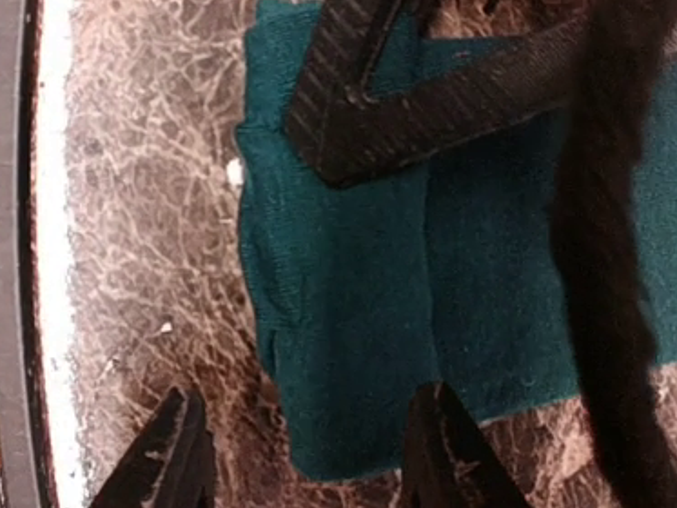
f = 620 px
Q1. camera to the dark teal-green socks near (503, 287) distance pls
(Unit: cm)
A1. 13

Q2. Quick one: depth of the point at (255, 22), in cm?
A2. 11

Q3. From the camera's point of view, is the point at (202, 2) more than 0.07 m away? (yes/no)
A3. yes

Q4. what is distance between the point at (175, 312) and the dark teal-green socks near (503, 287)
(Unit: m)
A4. 0.07

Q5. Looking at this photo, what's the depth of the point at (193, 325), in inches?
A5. 5

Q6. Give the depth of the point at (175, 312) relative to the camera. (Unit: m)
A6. 0.12

